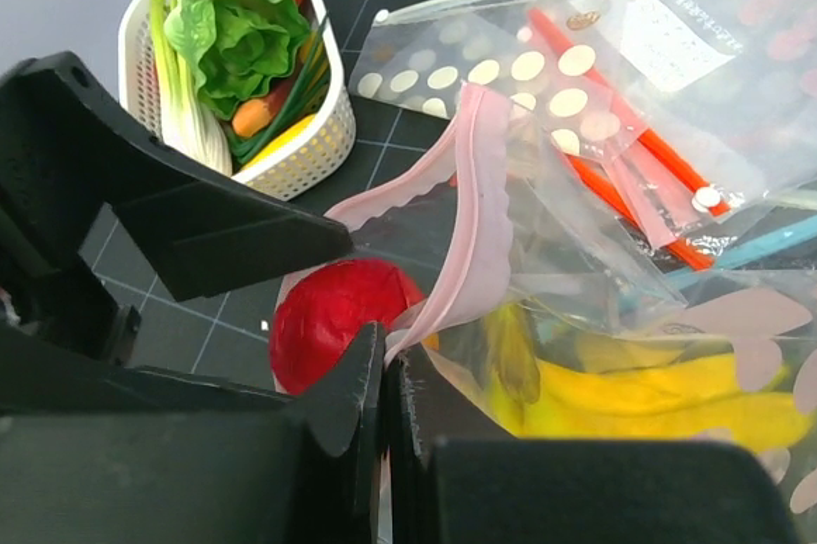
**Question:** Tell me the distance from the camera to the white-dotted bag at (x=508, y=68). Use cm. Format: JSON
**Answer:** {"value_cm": 48.0}

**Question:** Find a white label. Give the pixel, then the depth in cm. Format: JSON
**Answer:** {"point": [663, 37], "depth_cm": 44.7}

